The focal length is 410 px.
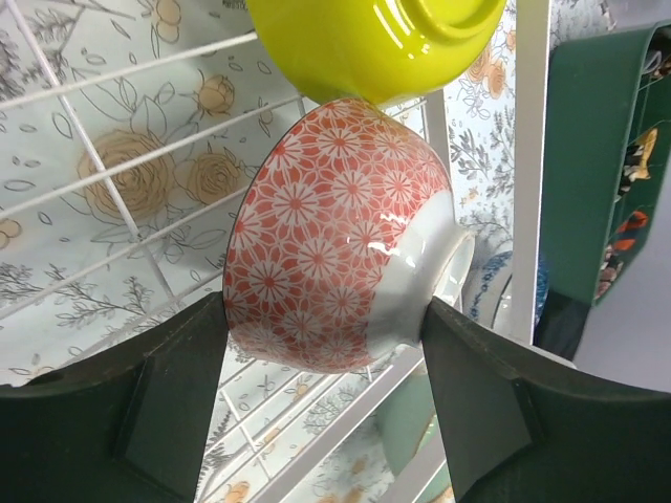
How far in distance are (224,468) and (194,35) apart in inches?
9.77

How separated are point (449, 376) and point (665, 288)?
736 mm

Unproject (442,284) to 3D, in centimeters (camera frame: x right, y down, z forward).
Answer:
(4.3, 1.1, 15.1)

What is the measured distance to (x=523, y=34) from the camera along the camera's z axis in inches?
6.83

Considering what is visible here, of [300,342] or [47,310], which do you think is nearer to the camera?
[300,342]

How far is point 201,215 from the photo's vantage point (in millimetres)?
205

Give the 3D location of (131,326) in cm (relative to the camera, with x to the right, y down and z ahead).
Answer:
(-9.3, 3.4, 19.4)

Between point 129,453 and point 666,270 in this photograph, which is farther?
point 666,270

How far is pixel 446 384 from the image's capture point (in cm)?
11.8

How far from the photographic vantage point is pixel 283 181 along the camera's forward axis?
125mm

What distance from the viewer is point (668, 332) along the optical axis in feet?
2.086

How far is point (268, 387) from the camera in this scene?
0.269 meters

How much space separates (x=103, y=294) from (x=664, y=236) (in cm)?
81.0

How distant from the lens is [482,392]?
91 millimetres

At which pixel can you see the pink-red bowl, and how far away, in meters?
[336, 241], 0.122 meters

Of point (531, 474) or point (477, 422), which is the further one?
point (477, 422)

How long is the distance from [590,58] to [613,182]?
0.400ft

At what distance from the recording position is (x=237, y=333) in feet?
0.470
